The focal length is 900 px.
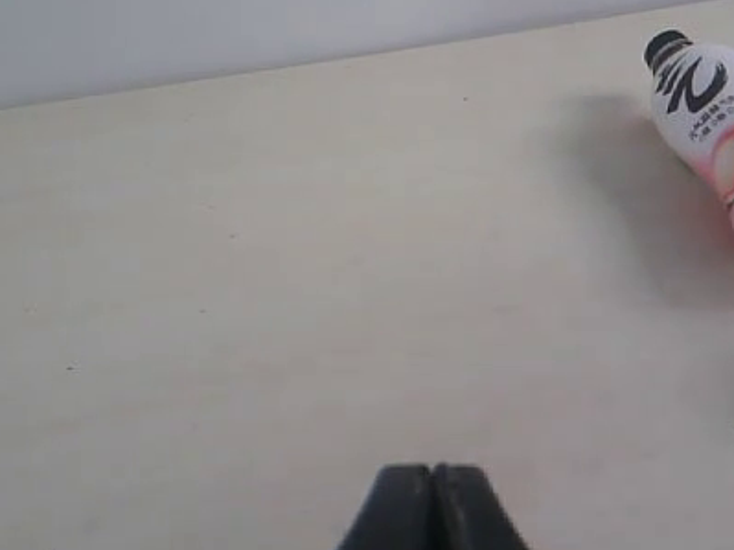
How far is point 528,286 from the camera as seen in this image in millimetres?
491

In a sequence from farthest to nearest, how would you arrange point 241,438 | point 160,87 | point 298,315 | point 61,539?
point 160,87 > point 298,315 > point 241,438 > point 61,539

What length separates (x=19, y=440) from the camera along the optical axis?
433 millimetres

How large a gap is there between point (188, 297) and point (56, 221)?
0.11 metres

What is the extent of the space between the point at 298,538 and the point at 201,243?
0.20 m

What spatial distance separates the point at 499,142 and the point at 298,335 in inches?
8.10

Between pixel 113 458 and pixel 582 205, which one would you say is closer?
pixel 113 458

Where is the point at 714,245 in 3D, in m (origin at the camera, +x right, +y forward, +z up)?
(0.200, 0.509, 0.017)

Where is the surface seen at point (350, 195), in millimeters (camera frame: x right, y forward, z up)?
(-10, 555, 48)

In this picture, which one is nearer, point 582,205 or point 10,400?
point 10,400

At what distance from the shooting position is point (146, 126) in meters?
0.62

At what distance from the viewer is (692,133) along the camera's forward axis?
0.52 meters

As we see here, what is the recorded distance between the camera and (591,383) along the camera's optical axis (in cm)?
44.1

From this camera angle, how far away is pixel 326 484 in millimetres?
406

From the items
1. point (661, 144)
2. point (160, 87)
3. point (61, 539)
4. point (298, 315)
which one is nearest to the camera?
point (61, 539)

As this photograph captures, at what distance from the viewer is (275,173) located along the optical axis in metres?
0.57

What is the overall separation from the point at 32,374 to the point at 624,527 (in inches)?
11.51

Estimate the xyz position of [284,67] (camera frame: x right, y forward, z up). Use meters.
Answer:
(-0.060, 0.667, 0.151)

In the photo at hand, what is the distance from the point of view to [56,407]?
44.6 centimetres

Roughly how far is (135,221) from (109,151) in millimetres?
75

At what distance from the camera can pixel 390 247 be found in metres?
0.52

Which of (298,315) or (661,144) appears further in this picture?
(661,144)

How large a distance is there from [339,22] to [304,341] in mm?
286
